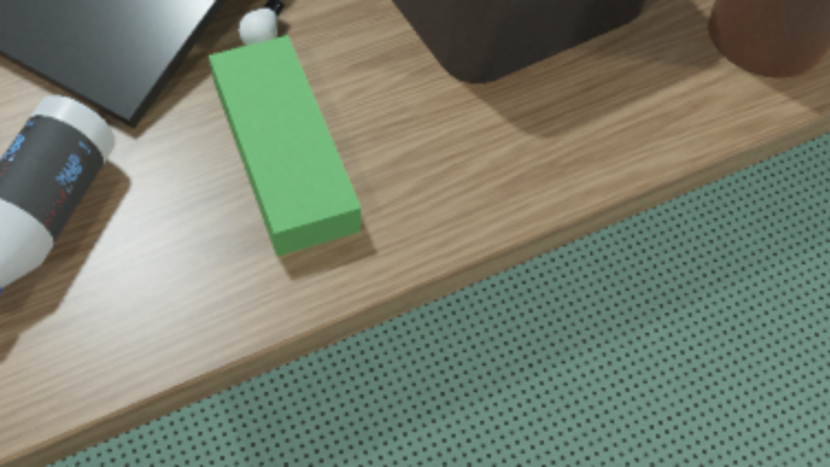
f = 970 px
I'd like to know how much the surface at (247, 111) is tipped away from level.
0°
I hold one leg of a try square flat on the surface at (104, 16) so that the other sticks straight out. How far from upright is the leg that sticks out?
13°
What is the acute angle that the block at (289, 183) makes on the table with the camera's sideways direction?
68°
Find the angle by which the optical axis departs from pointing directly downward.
31°
